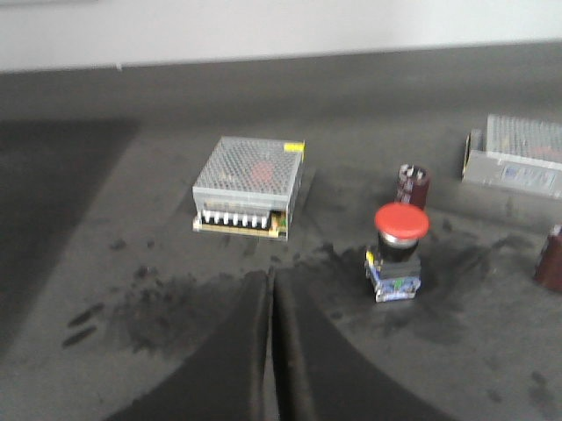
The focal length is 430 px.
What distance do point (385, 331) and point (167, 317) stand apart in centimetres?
17.1

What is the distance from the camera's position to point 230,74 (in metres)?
0.787

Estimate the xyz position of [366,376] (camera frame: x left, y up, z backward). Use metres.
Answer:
(-0.015, -0.030, -0.071)

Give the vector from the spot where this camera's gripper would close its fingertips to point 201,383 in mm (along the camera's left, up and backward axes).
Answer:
(11, 0, 53)

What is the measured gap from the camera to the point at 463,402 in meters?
0.287

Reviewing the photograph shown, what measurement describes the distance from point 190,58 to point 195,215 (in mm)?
497

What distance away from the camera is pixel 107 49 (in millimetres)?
828

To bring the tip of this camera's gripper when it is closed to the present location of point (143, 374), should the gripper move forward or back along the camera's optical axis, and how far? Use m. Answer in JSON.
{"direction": "forward", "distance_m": 0.189}

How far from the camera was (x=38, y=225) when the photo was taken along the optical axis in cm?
45.0

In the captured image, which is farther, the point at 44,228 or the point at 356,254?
the point at 44,228

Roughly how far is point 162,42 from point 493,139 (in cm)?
61.3

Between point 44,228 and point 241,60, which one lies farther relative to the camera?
point 241,60

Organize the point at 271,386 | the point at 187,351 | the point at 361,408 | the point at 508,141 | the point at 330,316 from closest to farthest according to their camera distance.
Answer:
1. the point at 361,408
2. the point at 271,386
3. the point at 187,351
4. the point at 330,316
5. the point at 508,141

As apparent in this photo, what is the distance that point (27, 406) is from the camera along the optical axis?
0.293m

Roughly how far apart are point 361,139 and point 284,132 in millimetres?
105

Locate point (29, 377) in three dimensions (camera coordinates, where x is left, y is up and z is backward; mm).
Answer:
(172, -132, -310)

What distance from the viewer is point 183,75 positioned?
790 millimetres

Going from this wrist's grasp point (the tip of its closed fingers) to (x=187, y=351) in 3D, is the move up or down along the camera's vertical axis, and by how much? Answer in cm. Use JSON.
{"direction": "down", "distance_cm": 8.9}

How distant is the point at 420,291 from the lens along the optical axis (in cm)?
36.5

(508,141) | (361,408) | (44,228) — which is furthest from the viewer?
(508,141)

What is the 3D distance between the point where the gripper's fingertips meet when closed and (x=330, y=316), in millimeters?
241

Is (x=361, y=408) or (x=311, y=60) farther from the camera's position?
(x=311, y=60)

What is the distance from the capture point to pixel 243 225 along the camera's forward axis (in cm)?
42.2

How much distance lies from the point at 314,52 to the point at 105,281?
0.646 m

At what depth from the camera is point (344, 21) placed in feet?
2.748

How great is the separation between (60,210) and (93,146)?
138 millimetres

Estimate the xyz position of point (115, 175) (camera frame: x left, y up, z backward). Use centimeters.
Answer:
(18.7, 1.9, -52.3)
